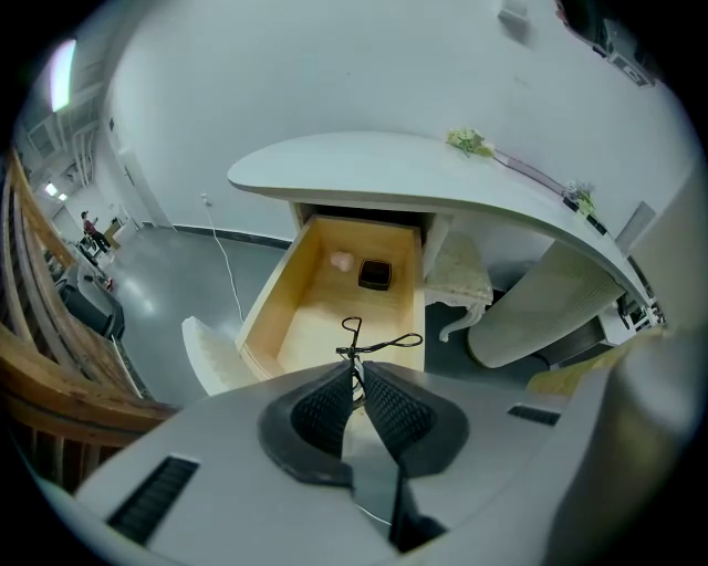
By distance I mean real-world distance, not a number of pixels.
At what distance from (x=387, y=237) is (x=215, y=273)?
1.404 meters

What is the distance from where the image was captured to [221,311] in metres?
0.928

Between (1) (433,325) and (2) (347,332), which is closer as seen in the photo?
(2) (347,332)

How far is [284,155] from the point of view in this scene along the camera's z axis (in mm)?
227

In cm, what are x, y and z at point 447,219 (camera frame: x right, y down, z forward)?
(16.3, -10.8, 25.7)

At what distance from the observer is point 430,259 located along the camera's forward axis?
1.164 feet

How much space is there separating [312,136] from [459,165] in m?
0.423

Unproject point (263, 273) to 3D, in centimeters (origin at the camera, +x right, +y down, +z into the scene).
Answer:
(-63.2, -5.5, 108.5)

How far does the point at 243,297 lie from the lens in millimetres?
982

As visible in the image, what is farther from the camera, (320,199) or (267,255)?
(267,255)

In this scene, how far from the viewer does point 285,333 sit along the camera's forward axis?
280mm

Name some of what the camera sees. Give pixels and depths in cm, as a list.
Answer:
- dark square case (375,273): 33.9 cm

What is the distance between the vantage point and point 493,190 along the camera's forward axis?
0.149 meters

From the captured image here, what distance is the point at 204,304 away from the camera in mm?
949

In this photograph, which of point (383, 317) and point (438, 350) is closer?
point (383, 317)

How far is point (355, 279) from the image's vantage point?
13.88 inches

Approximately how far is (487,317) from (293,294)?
81.6 centimetres

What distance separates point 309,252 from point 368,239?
0.406 ft
